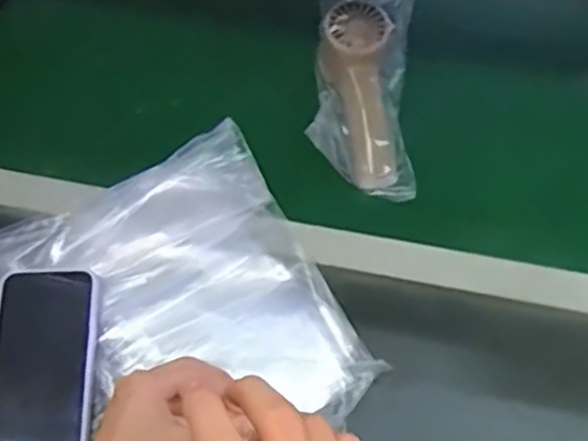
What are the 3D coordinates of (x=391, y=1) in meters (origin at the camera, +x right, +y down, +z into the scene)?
(0.082, -0.184, 0.616)

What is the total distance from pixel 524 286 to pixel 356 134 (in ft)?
0.578

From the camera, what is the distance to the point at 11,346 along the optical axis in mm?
521

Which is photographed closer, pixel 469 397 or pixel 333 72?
pixel 469 397

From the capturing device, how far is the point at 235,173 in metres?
0.557

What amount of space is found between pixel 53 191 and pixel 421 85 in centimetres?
31.8

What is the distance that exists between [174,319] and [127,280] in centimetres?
4.9

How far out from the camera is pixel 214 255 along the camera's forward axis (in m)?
0.555

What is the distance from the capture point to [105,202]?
563 millimetres

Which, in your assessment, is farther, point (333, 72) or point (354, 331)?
point (333, 72)

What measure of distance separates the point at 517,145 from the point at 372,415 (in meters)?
0.237

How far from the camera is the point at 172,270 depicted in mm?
546

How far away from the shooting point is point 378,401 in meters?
0.519

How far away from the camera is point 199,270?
1.799 feet

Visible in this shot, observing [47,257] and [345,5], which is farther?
[345,5]

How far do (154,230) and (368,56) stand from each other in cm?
22.9

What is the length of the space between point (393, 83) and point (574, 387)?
275 millimetres

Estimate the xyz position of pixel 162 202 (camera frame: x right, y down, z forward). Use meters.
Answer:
(-0.101, -0.014, 0.557)

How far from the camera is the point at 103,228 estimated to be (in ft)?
1.823

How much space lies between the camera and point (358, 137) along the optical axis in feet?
1.938

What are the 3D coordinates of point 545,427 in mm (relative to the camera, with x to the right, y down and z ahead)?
(179, 147, 520)
